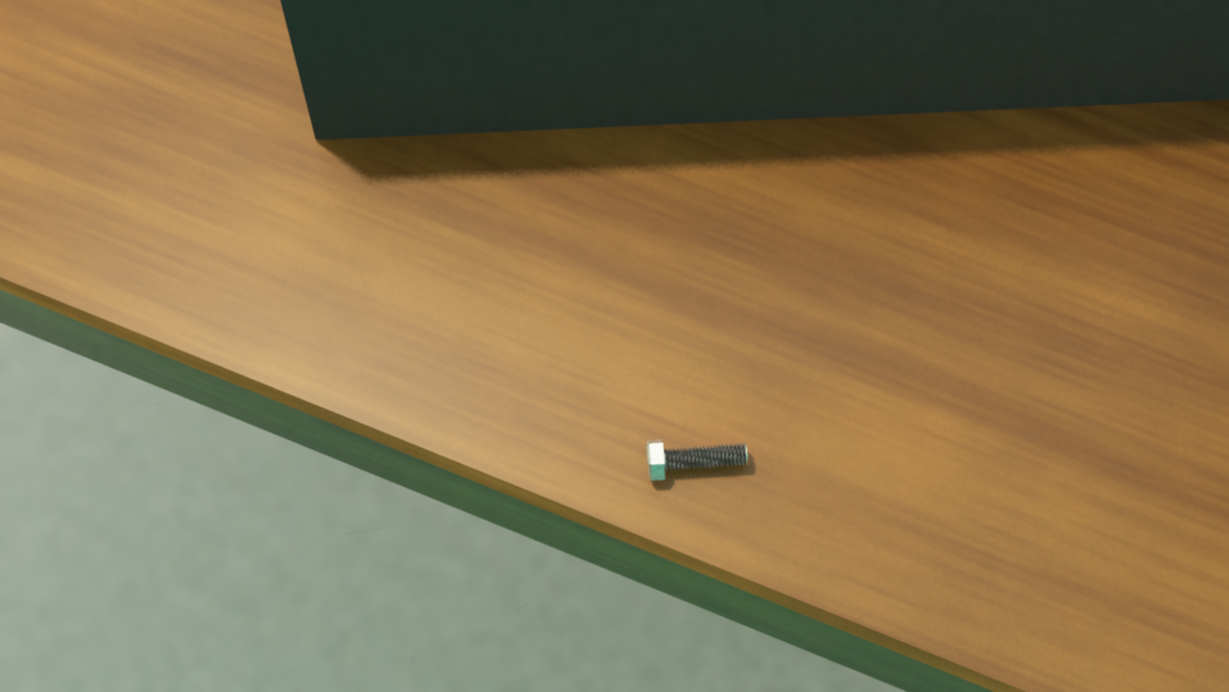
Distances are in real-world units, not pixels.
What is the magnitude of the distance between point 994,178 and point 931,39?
4.2cm

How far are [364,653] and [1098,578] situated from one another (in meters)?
0.66

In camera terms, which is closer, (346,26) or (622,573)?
(346,26)

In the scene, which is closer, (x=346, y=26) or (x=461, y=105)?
(x=346, y=26)

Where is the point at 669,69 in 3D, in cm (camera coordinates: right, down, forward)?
(1.2, -5.9, 52.6)

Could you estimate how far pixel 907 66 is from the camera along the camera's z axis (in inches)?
20.88

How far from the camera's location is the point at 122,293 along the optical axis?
1.760ft

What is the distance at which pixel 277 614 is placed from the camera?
1134 mm

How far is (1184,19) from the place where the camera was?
51.7 cm

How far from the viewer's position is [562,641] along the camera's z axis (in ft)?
3.71

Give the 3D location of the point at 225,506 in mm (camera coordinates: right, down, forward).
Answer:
(-182, 75, 1153)

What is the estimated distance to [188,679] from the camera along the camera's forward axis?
1123mm

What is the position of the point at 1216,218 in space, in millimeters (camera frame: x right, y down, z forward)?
(133, -28, 543)

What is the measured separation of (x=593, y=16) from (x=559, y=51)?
0.02m

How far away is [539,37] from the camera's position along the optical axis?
1.675 ft

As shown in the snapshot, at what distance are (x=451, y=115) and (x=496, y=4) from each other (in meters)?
0.05

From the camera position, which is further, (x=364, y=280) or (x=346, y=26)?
(x=364, y=280)

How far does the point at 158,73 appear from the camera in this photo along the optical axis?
1.824 feet

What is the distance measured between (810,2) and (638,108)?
5.6 cm

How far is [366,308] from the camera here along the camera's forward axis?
535mm

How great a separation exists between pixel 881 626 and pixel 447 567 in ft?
2.13
